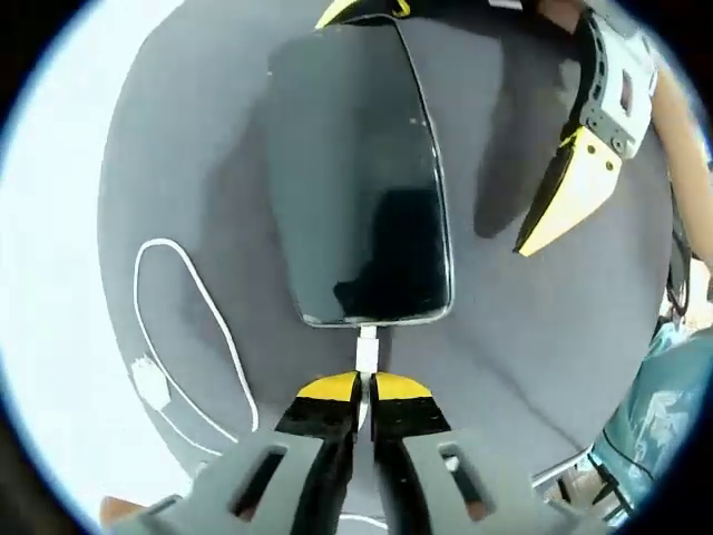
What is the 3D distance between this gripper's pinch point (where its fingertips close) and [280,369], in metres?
0.05

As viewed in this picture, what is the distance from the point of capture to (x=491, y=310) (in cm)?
10.1

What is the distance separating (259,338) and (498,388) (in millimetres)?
147

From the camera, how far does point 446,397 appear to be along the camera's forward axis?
11.4 cm

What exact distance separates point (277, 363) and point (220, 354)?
0.175ft

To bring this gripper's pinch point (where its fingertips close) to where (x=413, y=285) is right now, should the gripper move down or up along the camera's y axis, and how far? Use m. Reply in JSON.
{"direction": "up", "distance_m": 0.043}

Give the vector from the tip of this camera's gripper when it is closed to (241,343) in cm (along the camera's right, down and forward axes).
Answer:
(-7.6, -0.1, 1.1)

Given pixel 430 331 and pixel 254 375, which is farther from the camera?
pixel 254 375

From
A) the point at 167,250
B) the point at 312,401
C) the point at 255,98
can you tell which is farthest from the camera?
the point at 167,250

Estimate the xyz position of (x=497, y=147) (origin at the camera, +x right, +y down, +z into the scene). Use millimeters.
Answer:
(64, -56, 86)

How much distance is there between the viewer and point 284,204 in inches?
4.22

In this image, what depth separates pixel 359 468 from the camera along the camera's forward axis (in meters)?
0.14

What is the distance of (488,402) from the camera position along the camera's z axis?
110 mm

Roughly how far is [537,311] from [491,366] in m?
0.04

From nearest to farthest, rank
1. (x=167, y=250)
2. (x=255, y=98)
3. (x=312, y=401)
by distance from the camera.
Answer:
(x=312, y=401), (x=255, y=98), (x=167, y=250)

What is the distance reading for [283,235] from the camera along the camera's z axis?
0.11m

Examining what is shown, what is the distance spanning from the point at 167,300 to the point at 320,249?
0.15 meters

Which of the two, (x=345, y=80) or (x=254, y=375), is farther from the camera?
(x=254, y=375)

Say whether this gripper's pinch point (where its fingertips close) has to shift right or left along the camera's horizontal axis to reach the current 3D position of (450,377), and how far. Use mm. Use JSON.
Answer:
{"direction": "right", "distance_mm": 51}

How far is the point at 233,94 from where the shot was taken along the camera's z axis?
10.4cm

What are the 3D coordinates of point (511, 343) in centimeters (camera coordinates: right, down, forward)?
(8.0, 4.0, 10.2)

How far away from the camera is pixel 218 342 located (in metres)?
0.14

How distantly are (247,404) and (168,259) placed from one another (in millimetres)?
129

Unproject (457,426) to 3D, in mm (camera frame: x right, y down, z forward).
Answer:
(62, 101, 117)

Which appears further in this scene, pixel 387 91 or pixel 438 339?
pixel 438 339

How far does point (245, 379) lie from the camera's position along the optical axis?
141 mm

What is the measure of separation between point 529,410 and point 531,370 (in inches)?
1.50
